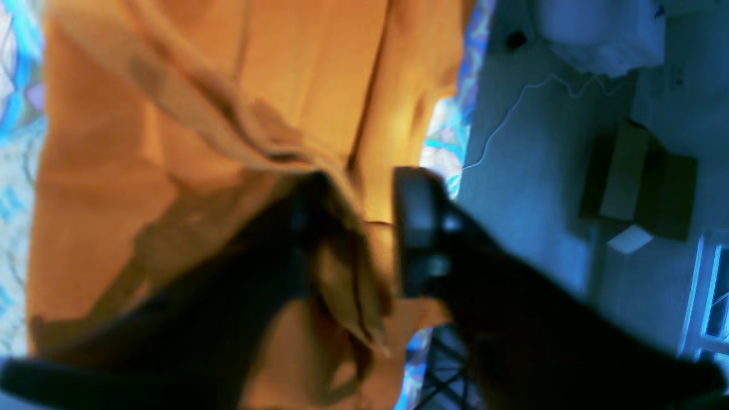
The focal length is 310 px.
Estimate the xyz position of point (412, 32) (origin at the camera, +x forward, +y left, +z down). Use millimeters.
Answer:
(174, -24, -99)

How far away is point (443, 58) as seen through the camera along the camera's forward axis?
7.12 inches

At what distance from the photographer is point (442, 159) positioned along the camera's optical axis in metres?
0.22

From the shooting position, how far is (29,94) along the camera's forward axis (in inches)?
4.48

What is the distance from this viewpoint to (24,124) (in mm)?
114

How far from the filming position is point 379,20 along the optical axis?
173 millimetres

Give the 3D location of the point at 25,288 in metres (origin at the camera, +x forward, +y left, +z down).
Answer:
(0.114, 0.130, 0.031)

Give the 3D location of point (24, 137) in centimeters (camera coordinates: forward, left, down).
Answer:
(11.4, 13.1, -2.7)

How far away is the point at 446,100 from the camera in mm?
217

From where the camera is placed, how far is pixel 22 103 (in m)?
0.11

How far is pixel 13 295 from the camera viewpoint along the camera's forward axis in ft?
0.39

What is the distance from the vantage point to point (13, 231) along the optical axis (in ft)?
0.39
